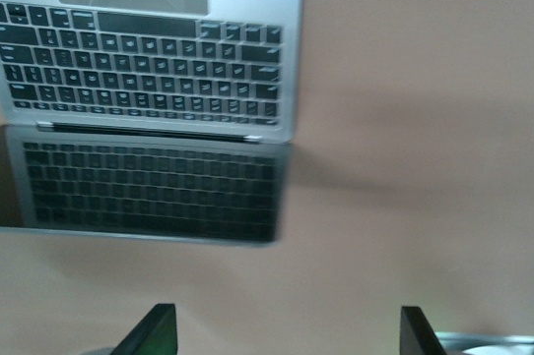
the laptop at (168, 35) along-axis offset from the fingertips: 22.7 centimetres.
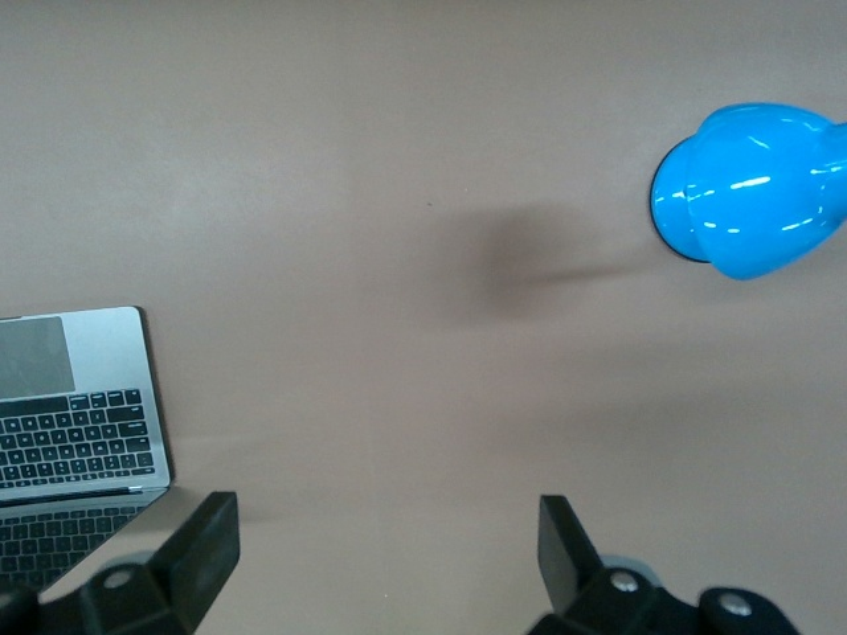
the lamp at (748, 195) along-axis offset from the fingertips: 16.7 centimetres.
